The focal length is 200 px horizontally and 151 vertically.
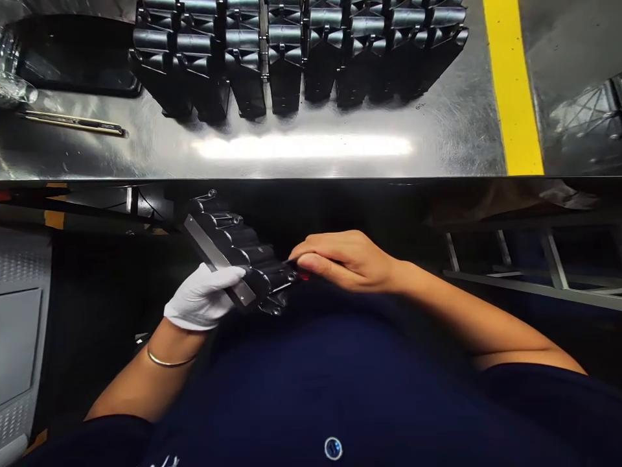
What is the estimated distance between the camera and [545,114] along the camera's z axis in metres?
0.32

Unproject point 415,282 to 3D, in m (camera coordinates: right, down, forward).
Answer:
(0.100, 0.063, 0.213)

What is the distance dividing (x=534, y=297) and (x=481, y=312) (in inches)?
42.04

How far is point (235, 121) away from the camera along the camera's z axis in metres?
0.28

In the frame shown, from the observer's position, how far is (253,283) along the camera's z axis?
0.18 meters

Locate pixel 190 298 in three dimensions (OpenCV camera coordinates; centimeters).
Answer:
(-11.8, 8.4, 18.8)

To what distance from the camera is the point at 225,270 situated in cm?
18.9

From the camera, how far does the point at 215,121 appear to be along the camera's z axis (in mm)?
271

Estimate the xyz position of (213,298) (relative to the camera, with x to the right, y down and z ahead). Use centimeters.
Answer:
(-10.9, 9.4, 21.5)

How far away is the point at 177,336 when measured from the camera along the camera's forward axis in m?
0.22

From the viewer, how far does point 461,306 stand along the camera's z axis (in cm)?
23.6

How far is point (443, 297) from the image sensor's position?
0.23 metres

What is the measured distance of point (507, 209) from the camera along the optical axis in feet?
2.29
